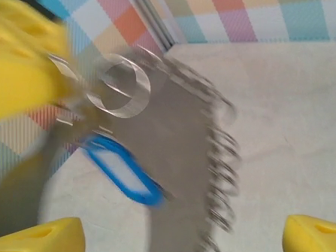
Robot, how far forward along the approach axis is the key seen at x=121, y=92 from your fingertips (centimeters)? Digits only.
4.4
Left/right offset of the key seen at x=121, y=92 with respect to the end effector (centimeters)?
2.4 to the left
